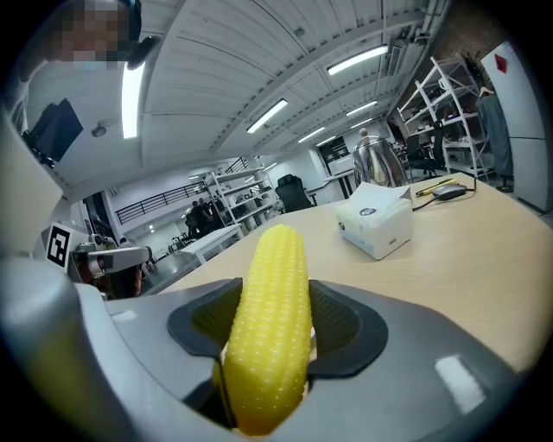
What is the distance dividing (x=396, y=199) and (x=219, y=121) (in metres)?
3.430

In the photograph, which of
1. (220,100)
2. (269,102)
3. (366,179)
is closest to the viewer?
(366,179)

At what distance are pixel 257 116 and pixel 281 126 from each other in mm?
1158

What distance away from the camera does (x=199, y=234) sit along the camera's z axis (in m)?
4.094

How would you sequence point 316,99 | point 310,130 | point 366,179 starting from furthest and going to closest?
point 310,130
point 316,99
point 366,179

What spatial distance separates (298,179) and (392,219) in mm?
2284

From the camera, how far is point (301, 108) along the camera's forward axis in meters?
3.144

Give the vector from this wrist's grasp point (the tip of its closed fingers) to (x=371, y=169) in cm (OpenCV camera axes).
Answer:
(25.6, -17.6, 17.2)

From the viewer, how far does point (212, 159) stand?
359.7 centimetres

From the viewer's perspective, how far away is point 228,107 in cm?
209.6

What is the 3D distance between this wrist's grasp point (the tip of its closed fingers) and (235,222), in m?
3.277

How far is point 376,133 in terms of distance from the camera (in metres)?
3.944

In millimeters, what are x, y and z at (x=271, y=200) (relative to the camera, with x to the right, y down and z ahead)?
(-113, -577, 4394)

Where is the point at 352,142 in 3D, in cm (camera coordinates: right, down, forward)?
(325.3, -312.8, 453.2)

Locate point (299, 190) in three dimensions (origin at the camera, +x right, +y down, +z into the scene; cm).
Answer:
(44.1, -49.6, 231.0)

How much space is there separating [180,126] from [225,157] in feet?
6.787

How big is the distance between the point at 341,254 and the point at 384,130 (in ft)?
21.474

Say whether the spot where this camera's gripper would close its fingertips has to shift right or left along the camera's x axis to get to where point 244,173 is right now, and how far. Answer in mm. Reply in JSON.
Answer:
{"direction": "left", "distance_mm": 935}

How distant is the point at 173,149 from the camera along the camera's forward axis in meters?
2.475

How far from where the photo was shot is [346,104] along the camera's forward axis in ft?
10.881

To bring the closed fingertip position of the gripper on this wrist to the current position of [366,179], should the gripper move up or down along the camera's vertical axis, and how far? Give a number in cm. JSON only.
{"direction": "up", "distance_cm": 15.5}

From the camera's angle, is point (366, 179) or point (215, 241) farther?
point (215, 241)

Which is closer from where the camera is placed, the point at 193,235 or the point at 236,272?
the point at 236,272

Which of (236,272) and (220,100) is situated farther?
(220,100)

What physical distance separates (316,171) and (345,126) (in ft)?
7.608

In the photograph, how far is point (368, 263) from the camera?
0.639ft

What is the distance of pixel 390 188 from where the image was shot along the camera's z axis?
0.670 ft
